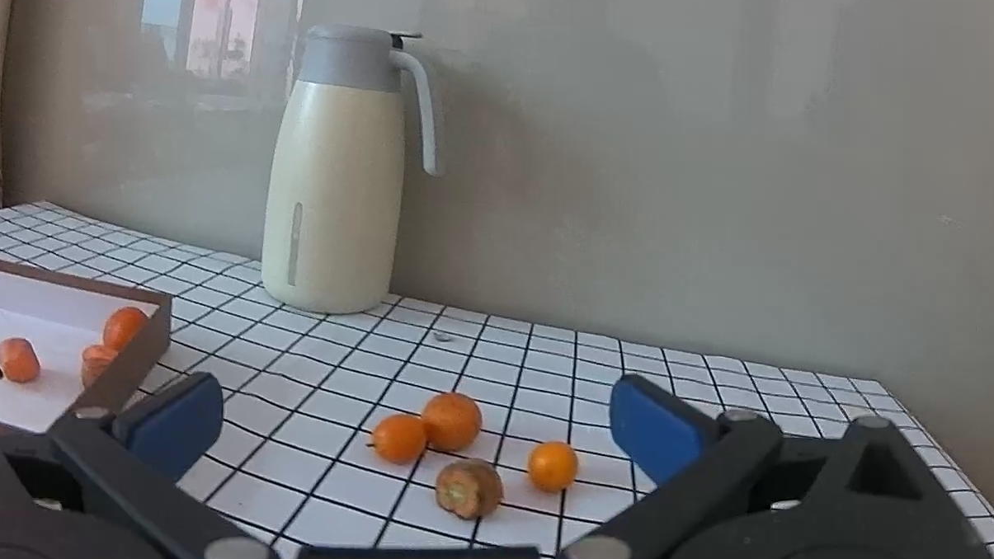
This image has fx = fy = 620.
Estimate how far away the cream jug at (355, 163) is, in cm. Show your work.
Real span ≈ 27.3 cm
Opposite edges: (335, 313), (374, 28)
Span in the image = sqrt((374 - 335)^2 + (313 - 28)^2) = 288 px
Depth = focal length * real span / span in the image = 620 * 27.3 / 288 = 58.8 cm
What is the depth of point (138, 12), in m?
0.728
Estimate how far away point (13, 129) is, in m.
0.819
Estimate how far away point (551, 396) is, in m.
0.491
